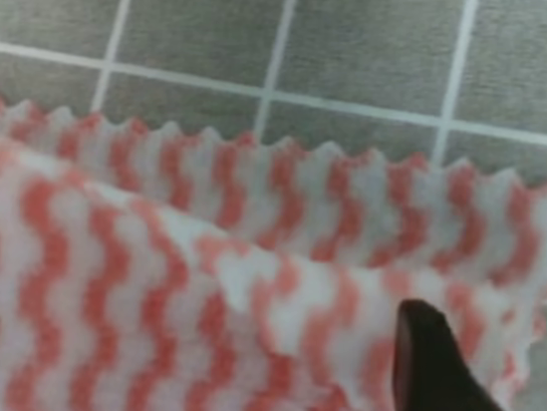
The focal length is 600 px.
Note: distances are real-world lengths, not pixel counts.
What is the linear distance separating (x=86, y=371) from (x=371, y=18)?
12.3 cm

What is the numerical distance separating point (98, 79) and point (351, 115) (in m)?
0.074

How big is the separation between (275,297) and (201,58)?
7.2 cm

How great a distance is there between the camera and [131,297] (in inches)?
6.34

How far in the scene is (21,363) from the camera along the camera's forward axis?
0.164 m

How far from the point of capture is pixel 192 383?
0.515ft

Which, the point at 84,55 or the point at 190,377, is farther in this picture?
the point at 84,55

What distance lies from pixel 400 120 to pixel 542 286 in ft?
0.179

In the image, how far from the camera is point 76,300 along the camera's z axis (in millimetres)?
163

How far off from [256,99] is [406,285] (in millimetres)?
65

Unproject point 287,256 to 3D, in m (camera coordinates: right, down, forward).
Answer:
(0.004, 0.013, 0.158)

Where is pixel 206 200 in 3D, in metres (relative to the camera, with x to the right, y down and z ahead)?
(-0.018, -0.002, 0.165)

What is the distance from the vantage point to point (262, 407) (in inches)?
6.05

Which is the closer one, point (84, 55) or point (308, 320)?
point (308, 320)

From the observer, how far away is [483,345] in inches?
5.78

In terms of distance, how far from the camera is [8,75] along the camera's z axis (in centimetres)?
18.2

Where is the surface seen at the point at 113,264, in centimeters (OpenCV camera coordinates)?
(-4.3, 1.6, 16.2)

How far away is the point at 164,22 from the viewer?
0.581 ft

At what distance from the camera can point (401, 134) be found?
16.2cm

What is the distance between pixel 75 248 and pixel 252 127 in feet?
0.192
